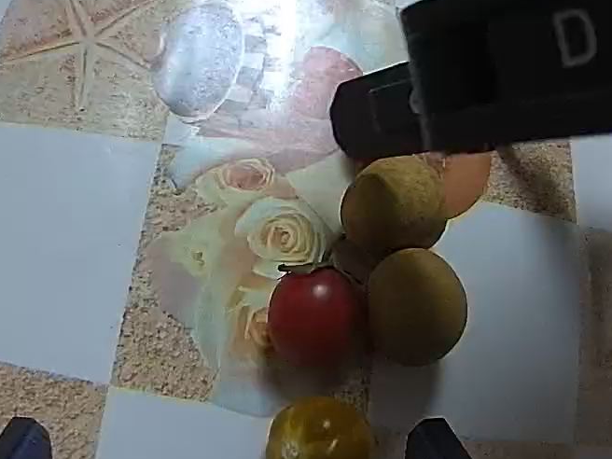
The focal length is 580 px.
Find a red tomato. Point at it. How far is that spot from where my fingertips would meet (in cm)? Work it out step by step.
Where the fingertips would meet: at (225, 423), depth ≈ 13.1 cm
Red tomato: at (316, 306), depth ≈ 12.6 cm
Forward = object depth - fingertip depth = 12.6 - 13.1 = -0.5 cm
Right of the fingertips ≈ 2.0 cm
Down from the fingertips ≈ -2.7 cm
Distance = sqrt(forward^2 + right^2 + down^2) = sqrt((-0.5)^2 + 2.0^2 + (-2.7)^2) = 3.4 cm
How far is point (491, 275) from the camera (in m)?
0.147
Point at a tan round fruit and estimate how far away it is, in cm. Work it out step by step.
Pixel: (415, 294)
Edges: (417, 248), (417, 365)
Apparent size = 365 - 248 = 117 px
Actual size ≈ 2.6 cm
Depth = focal length * actual size / apparent size = 580 * 2.6 / 117 = 12.9 cm
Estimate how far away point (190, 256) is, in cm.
14.6
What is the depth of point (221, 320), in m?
0.142
